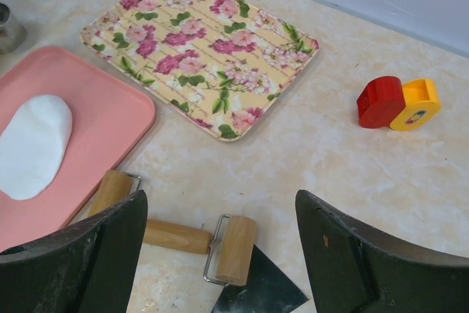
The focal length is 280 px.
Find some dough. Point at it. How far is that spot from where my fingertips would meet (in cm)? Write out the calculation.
Where the fingertips would meet: pixel (221, 197), depth ≈ 14.9 cm
Dough: pixel (30, 148), depth ≈ 34.0 cm
Ahead = object depth - fingertip depth = 34.0 - 14.9 = 19.1 cm
Right of the fingertips ≈ -23.8 cm
Down from the fingertips ≈ -3.3 cm
Straight-line distance = sqrt(ahead^2 + right^2 + down^2) = sqrt(19.1^2 + (-23.8)^2 + (-3.3)^2) = 30.7 cm
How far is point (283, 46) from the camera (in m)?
0.41
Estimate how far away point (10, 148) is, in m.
0.34
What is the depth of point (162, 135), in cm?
35.8
